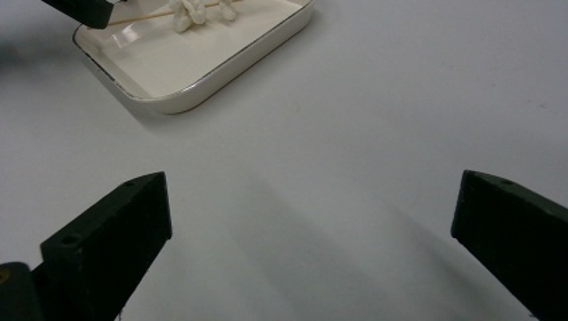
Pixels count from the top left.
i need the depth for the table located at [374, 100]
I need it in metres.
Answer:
0.157
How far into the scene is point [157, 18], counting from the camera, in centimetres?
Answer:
25.0
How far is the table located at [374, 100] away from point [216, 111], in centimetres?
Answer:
9.0
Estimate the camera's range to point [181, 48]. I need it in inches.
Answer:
8.4
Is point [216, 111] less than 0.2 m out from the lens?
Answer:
Yes
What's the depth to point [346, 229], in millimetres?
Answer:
119
